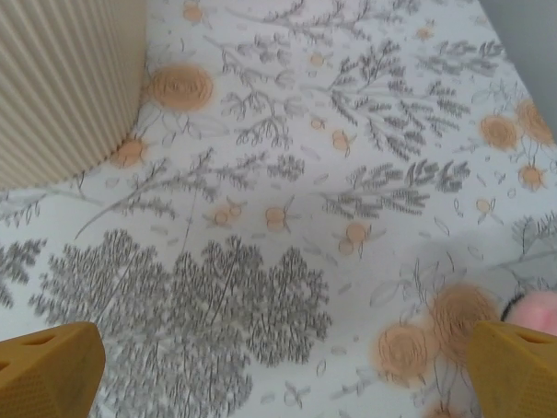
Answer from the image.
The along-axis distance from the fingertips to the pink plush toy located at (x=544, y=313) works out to 38 mm.
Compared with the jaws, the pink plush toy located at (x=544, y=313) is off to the right.
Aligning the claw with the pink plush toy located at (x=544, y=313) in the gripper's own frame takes 101 mm to the right and 26 mm down.
